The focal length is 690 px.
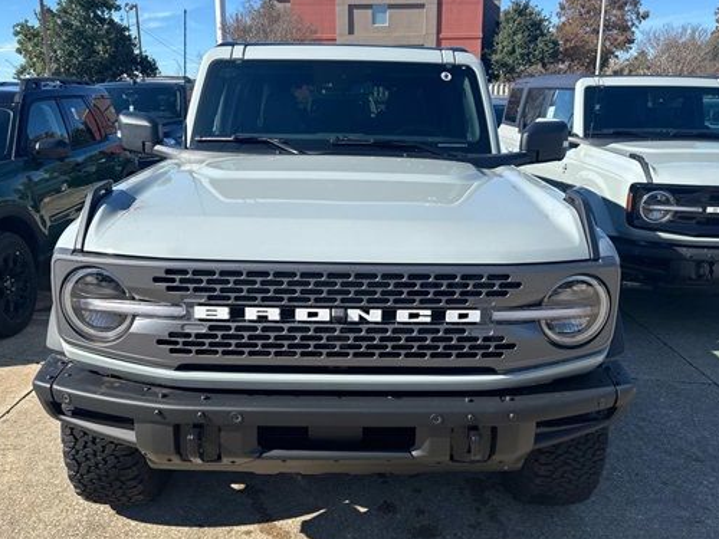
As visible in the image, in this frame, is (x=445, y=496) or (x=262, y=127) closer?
(x=445, y=496)

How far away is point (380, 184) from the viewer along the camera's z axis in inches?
112

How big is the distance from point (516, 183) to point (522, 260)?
97cm

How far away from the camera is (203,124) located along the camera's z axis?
12.6 ft

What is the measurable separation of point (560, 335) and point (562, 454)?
699mm

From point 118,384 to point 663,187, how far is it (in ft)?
13.5

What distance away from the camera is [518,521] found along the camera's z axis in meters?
2.95

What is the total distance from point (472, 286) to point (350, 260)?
403 millimetres

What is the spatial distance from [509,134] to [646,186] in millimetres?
3377

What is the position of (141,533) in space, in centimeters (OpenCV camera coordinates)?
(-90, 109, 285)

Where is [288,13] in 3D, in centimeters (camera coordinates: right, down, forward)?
(-400, -1439, 3917)

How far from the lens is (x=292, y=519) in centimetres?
296

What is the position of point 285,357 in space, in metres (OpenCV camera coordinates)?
(-0.24, 0.28, 2.24)

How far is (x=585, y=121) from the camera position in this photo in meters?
6.59

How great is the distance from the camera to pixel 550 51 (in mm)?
42220

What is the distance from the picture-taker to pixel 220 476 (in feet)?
10.7

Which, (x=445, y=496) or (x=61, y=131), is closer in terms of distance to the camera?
(x=445, y=496)

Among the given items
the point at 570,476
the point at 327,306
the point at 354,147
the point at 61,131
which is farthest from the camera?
the point at 61,131

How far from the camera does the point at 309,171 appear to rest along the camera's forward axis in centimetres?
307

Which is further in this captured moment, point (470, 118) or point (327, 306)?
point (470, 118)

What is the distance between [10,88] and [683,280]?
5.70 m

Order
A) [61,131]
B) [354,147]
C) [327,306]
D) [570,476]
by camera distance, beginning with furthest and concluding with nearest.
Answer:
[61,131] → [354,147] → [570,476] → [327,306]

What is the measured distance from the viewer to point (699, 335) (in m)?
5.37
